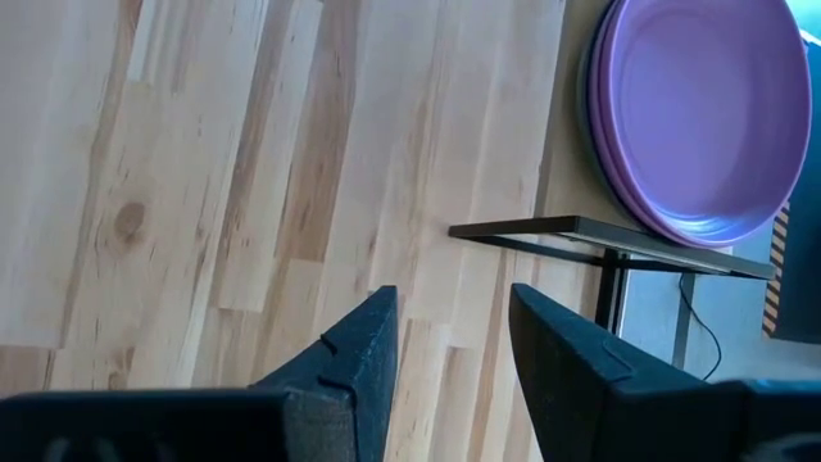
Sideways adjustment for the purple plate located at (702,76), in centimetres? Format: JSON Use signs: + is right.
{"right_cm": 19.7}
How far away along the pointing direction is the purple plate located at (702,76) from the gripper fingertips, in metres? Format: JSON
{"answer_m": 0.227}
